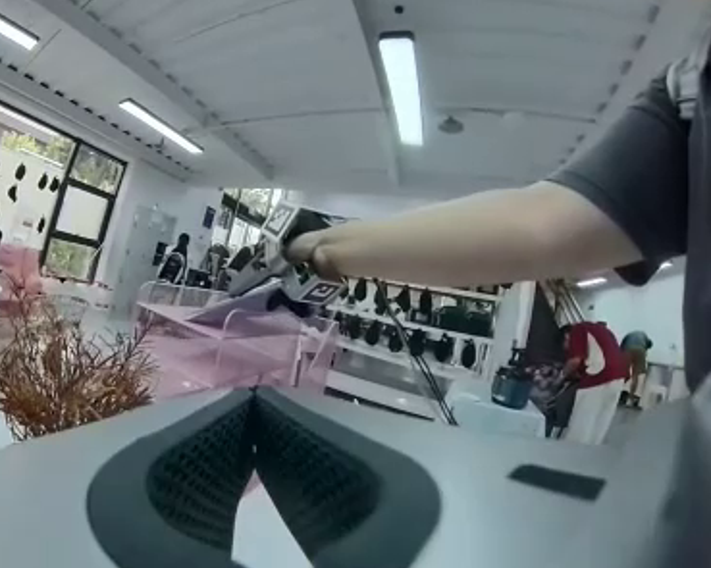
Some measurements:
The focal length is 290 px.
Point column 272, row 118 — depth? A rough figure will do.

About 2.8 m.

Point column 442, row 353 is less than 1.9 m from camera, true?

Nope.

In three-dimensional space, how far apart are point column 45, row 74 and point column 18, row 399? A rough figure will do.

About 4.2 m.

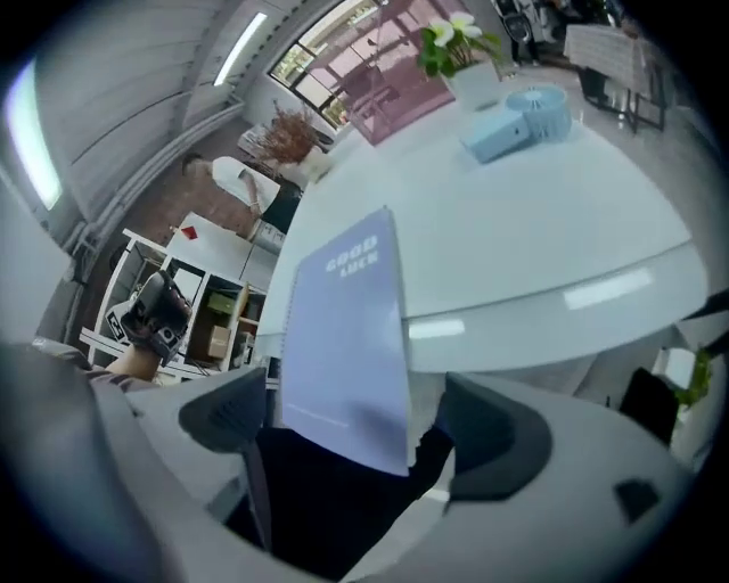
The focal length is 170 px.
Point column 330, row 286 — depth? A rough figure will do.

About 0.2 m.

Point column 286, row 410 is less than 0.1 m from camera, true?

Nope.

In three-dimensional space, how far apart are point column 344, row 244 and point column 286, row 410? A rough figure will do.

About 0.2 m.

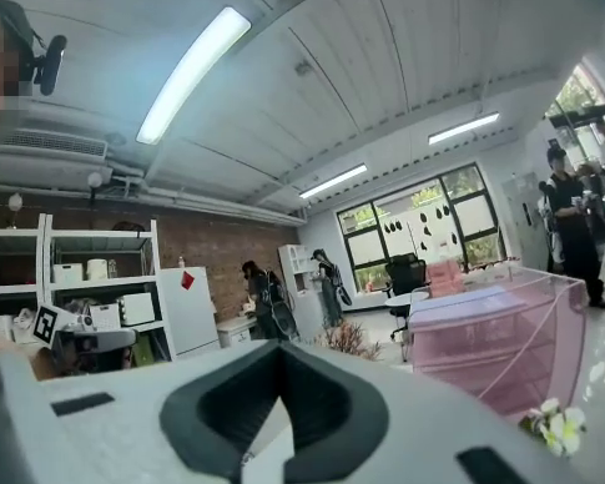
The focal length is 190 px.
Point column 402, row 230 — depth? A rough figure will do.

About 4.2 m.

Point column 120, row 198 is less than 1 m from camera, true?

Nope.

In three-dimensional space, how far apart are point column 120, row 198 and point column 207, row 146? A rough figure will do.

About 1.2 m.

